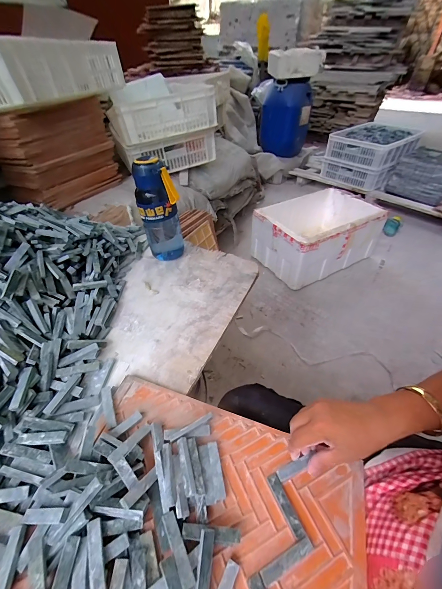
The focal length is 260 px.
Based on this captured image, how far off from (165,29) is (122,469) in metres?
1.86

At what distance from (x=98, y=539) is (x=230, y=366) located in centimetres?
67.7

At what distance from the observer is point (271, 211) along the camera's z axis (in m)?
1.37

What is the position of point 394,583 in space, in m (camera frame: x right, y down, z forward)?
(0.164, 0.273, 0.248)

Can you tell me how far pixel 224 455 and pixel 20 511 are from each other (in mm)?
244

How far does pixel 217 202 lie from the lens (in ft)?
4.27

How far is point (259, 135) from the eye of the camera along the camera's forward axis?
2.44 meters

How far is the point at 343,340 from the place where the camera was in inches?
39.53

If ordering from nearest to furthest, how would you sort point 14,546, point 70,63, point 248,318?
1. point 14,546
2. point 70,63
3. point 248,318

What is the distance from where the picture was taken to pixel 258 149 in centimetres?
234.5

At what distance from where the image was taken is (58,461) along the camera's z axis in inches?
12.97

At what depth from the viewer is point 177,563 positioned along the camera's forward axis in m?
0.27

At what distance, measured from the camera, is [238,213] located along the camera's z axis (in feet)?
5.22

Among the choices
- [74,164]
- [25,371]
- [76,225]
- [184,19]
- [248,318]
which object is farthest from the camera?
[184,19]

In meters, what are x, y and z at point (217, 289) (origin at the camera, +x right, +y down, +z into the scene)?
(-0.007, -0.012, 0.571)

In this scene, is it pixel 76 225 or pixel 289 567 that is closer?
pixel 289 567

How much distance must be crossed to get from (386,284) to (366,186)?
1.00 meters

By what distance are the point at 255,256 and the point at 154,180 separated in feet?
2.89

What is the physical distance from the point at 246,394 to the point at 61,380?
29.7 cm

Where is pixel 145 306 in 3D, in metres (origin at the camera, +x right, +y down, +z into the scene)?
(-0.153, 0.024, 0.532)

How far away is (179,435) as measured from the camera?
347 millimetres

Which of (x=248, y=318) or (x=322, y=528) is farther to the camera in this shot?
(x=248, y=318)

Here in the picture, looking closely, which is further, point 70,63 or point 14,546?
point 70,63
